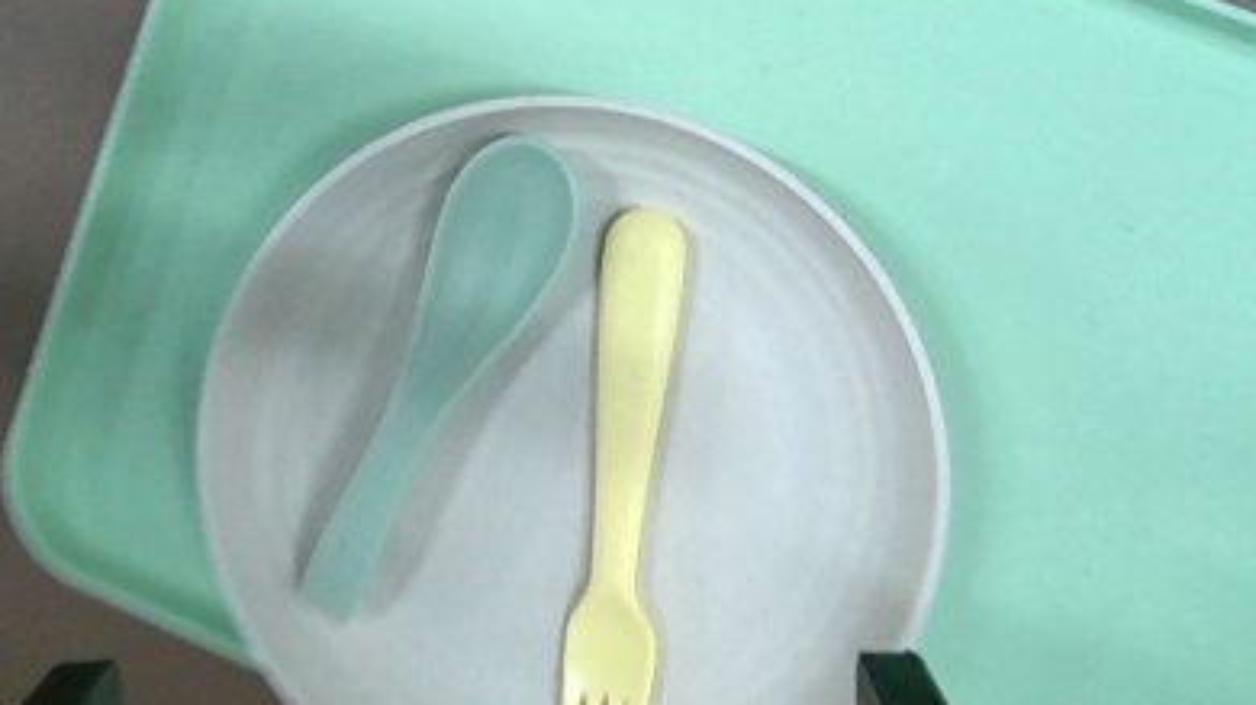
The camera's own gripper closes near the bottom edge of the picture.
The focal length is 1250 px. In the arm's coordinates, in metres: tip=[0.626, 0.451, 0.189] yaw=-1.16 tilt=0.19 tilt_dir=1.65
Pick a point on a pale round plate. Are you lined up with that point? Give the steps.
Pale round plate: at (800, 487)
Where the gripper would land: (642, 412)
Error right in the picture ≈ 0.042 m
Error up in the picture ≈ -0.021 m
Picture right, in the arm's axes = (cos(yaw), sin(yaw)) = (cos(-1.16), sin(-1.16)) = (0.399, -0.917)
Picture up, in the arm's axes = (-sin(yaw), cos(yaw)) = (0.917, 0.399)
Move = error right * picture right + error up * picture up = 0.042 * (0.399, -0.917) + (-0.021) * (0.917, 0.399) = (-0.002, -0.047) m
Target = tip + move = (0.626, 0.451) + (-0.002, -0.047) = (0.624, 0.404) m
Length of the move = sqrt((-0.002)^2 + (-0.047)^2) = 0.047 m
Lined up (within 0.02 m)? 0.047 >= 0.02, so no
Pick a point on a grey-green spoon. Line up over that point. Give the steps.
Grey-green spoon: at (513, 204)
Where the gripper would land: (642, 412)
Error right in the picture ≈ -0.033 m
Error up in the picture ≈ 0.057 m
Picture right, in the arm's axes = (cos(yaw), sin(yaw)) = (cos(-1.16), sin(-1.16)) = (0.399, -0.917)
Picture up, in the arm's axes = (-sin(yaw), cos(yaw)) = (0.917, 0.399)
Move = error right * picture right + error up * picture up = -0.033 * (0.399, -0.917) + 0.057 * (0.917, 0.399) = (0.039, 0.053) m
Target = tip + move = (0.626, 0.451) + (0.039, 0.053) = (0.665, 0.504) m
Length of the move = sqrt(0.039^2 + 0.053^2) = 0.066 m
Lined up before moving (within 0.02 m)? 0.066 >= 0.02, so no
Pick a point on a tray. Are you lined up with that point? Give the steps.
Tray: at (1251, 288)
Where the gripper would land: (642, 412)
Error right in the picture ≈ 0.156 m
Error up in the picture ≈ 0.033 m
Picture right, in the arm's axes = (cos(yaw), sin(yaw)) = (cos(-1.16), sin(-1.16)) = (0.399, -0.917)
Picture up, in the arm's axes = (-sin(yaw), cos(yaw)) = (0.917, 0.399)
Move = error right * picture right + error up * picture up = 0.156 * (0.399, -0.917) + 0.033 * (0.917, 0.399) = (0.093, -0.130) m
Target = tip + move = (0.626, 0.451) + (0.093, -0.130) = (0.719, 0.321) m
Length of the move = sqrt(0.093^2 + (-0.130)^2) = 0.160 m
Lined up (within 0.02 m)? 0.160 >= 0.02, so no
